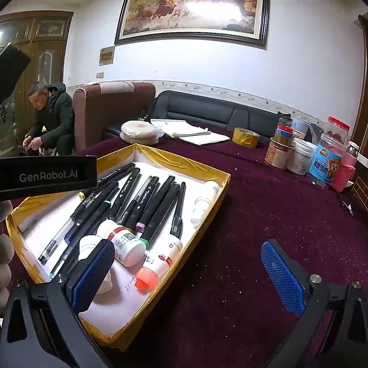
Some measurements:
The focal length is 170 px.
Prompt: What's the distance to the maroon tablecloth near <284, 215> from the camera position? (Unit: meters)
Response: about 0.30 m

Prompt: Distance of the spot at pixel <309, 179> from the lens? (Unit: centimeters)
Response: about 47 cm

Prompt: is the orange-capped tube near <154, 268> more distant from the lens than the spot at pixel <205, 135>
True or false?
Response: false

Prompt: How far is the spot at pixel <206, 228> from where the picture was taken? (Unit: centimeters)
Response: about 22 cm

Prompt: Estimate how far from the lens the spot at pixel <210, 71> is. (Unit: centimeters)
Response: about 154 cm

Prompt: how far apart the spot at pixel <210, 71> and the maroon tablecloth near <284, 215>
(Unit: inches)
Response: about 69 in

